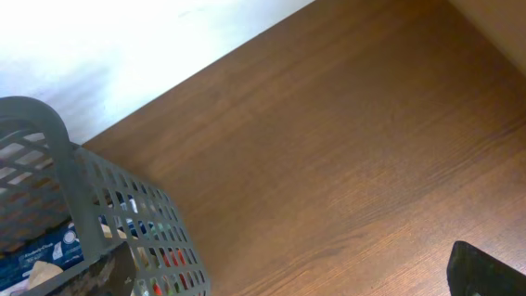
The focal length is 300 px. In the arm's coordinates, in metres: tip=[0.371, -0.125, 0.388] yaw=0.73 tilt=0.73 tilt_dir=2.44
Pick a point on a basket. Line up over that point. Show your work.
Basket: at (62, 185)
Spot straight below the gripper: (326, 243)
Offset right in the image ≈ -0.209 m
Offset up in the image ≈ 0.047 m
Image right, in the arm's axes = (cos(yaw), sin(yaw)) = (cos(0.73), sin(0.73)) = (0.745, 0.667)
Image up, in the arm's axes = (-sin(yaw), cos(yaw)) = (-0.667, 0.745)
Move = offset right × image right + offset up × image up = -0.209 × (0.745, 0.667) + 0.047 × (-0.667, 0.745) = (-0.187, -0.104) m
New position = tip + move = (0.371, -0.125) + (-0.187, -0.104) = (0.184, -0.229) m
Distance to move = √((-0.187)² + (-0.104)²) = 0.214 m
Lined up already (within 0.02 m)? 0.214 ≥ 0.02, so no
